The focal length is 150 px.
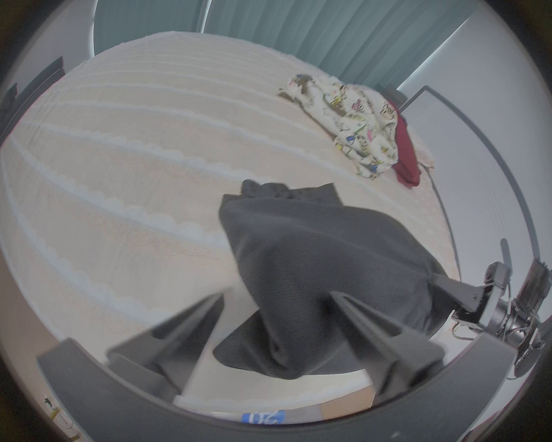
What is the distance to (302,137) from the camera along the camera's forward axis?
23.3 centimetres

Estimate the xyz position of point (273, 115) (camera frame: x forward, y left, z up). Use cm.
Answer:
(23.2, 0.3, 18.8)

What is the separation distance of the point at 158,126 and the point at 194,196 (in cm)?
12.7

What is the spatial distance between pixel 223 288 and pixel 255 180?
0.117 m

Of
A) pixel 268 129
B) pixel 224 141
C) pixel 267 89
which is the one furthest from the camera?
pixel 267 89

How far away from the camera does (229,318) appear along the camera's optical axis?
0.105 m

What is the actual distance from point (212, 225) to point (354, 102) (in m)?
0.406

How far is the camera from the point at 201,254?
0.117m

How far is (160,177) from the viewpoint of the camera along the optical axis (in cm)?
12.6

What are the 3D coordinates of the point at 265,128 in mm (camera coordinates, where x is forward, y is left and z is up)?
(209, 15, 144)

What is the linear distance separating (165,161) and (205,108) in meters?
0.121

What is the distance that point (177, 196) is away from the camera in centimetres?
12.7

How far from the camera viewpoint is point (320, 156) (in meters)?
0.228

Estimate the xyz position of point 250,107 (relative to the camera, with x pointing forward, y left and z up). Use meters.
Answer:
(0.220, 0.043, 0.199)

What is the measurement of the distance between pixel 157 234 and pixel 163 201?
0.033 meters

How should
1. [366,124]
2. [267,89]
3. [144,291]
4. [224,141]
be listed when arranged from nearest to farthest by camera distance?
1. [144,291]
2. [224,141]
3. [366,124]
4. [267,89]

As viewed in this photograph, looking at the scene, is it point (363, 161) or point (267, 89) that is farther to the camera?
point (267, 89)

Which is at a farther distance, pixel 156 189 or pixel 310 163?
pixel 310 163

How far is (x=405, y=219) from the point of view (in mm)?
278

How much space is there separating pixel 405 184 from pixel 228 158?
0.492 meters

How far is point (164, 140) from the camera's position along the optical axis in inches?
5.57

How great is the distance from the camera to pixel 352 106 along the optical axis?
277 millimetres

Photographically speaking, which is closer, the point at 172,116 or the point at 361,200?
the point at 172,116
